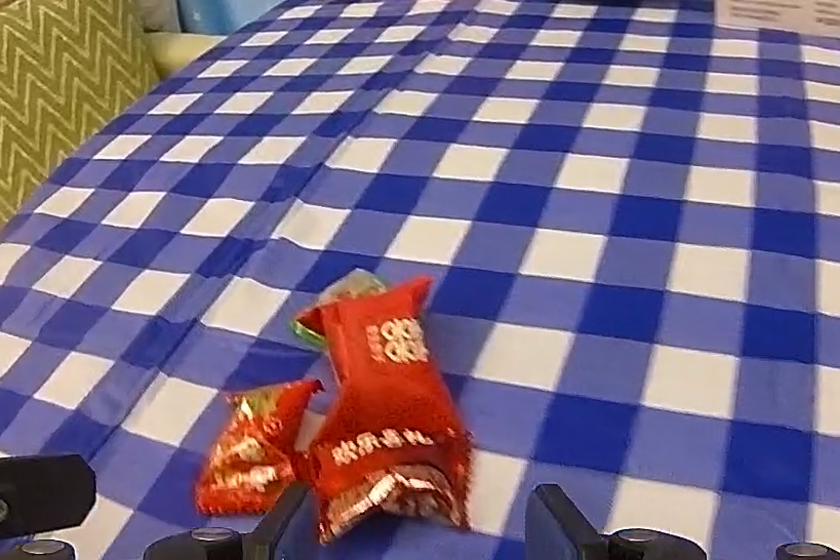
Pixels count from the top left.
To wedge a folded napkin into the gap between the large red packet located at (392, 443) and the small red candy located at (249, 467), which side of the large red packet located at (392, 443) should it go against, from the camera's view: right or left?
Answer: left
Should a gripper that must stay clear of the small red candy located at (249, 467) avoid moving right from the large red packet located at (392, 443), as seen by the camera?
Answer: no
